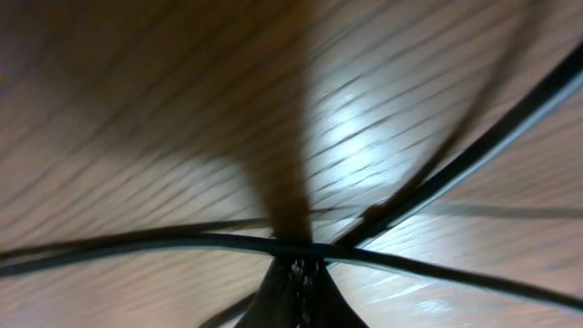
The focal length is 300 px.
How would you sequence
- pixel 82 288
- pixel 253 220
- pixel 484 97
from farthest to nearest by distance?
pixel 82 288 > pixel 253 220 > pixel 484 97

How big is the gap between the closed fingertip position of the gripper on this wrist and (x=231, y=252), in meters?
0.019

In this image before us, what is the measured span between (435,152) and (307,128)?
0.033 m

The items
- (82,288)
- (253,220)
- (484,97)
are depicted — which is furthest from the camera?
(82,288)

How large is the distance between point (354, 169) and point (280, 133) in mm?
22

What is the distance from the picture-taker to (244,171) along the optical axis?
0.234 ft

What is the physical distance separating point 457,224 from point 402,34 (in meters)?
0.069

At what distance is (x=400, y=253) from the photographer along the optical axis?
0.103 meters

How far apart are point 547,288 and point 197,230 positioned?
155 mm

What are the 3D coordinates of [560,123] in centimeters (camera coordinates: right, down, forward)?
(6.3, -0.9, 6.8)

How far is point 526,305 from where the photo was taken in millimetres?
143

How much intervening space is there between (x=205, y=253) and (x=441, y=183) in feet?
0.240

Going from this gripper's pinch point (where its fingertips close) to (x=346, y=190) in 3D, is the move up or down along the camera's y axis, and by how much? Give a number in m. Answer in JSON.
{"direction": "up", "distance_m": 0.027}

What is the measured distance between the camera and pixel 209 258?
9.6cm

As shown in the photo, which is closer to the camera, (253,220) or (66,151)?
(66,151)

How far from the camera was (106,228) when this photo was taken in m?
0.082

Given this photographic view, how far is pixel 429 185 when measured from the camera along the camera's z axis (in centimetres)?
7.9

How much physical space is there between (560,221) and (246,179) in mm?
104

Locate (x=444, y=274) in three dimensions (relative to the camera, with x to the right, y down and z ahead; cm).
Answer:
(5.7, 4.1, 10.8)

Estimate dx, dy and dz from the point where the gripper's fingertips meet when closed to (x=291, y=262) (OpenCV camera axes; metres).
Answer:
(0.001, -0.006, -0.010)

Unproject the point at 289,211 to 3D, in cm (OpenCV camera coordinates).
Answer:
(0.0, 1.4, 8.3)

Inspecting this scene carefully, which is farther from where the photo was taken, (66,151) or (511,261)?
(511,261)

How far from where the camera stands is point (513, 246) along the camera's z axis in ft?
0.347

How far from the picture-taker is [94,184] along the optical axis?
0.231 feet

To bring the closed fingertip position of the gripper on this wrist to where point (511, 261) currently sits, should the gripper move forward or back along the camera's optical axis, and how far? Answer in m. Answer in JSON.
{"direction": "forward", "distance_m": 0.018}

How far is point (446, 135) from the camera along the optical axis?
68mm
